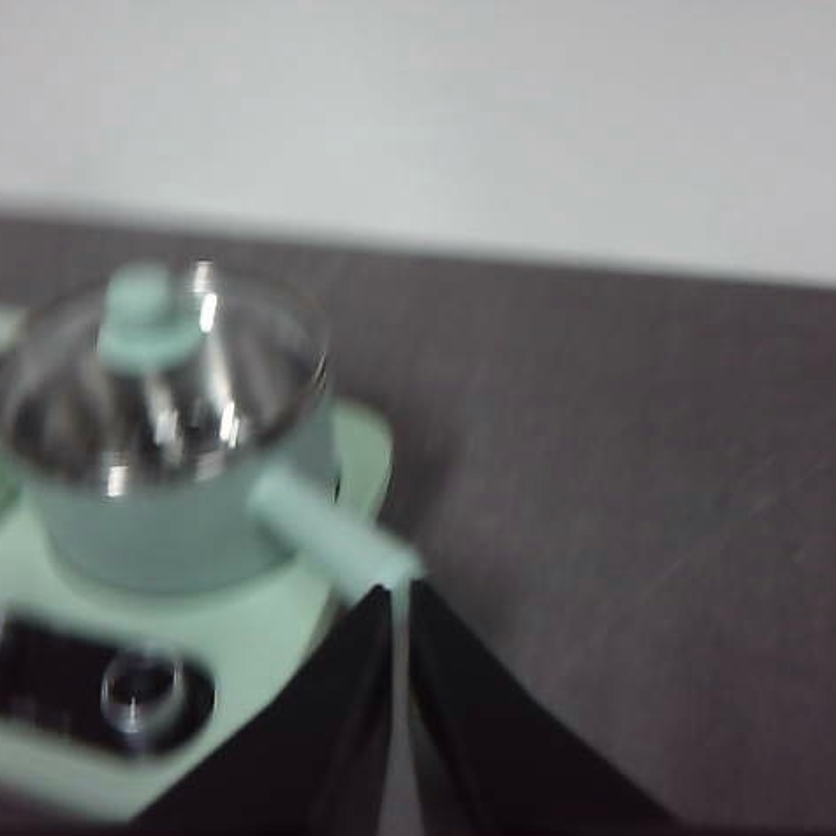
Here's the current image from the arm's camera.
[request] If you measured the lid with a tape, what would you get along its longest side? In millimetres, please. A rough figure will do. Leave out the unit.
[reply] 152
